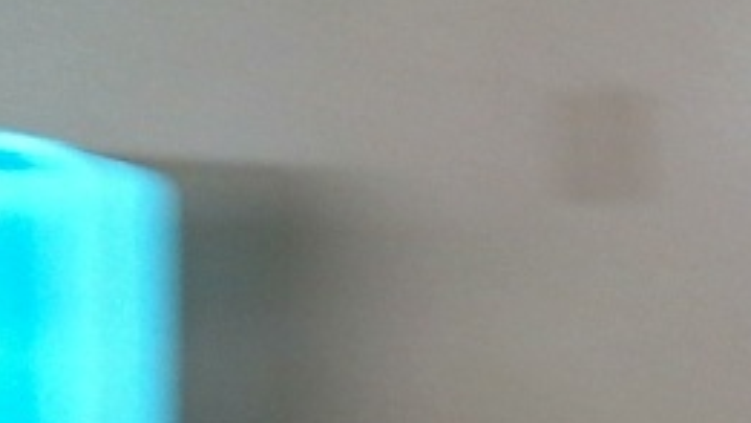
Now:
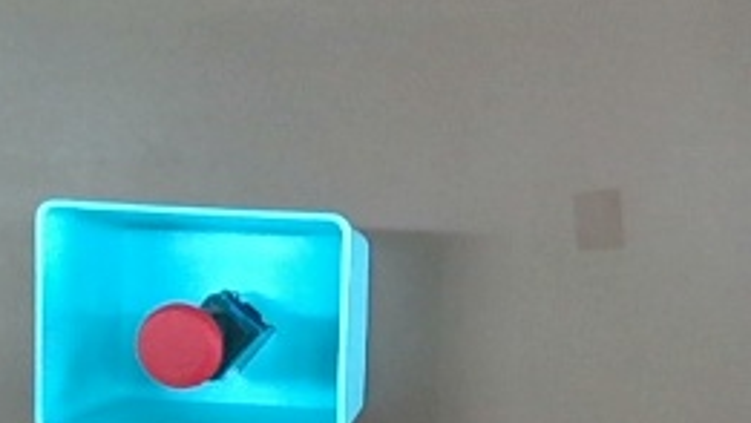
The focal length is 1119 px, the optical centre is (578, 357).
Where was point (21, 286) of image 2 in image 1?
out of view
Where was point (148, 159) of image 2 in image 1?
out of view
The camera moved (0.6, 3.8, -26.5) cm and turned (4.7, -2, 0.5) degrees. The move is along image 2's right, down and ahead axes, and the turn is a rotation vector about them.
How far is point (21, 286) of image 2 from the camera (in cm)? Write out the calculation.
Same point in image 1: out of view, so can't triangulate
Depth by eye ≈ 57.6 cm
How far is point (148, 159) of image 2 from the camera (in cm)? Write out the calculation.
Same point in image 1: out of view, so can't triangulate
Depth by eye ≈ 56.8 cm
